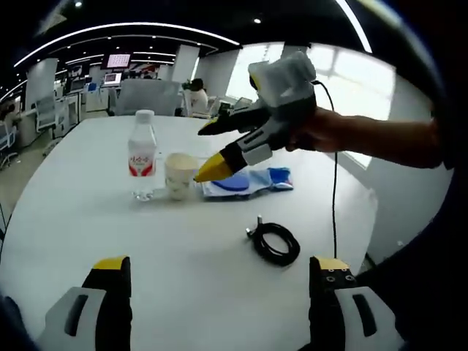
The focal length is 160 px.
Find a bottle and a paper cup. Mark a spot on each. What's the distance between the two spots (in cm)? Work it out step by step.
Bottle: pixel (142, 142), depth ≈ 23.4 cm
Paper cup: pixel (180, 166), depth ≈ 30.2 cm
Offset across the image ≈ 6.6 cm
Depth offset = 30.2 − 23.4 = 6.8 cm
Total distance = √(offset across the image² + depth offset²) = √(6.6² + 6.8²) = 9.5 cm
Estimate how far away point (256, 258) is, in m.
0.257
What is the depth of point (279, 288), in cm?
21.3
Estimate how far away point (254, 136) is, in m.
0.181
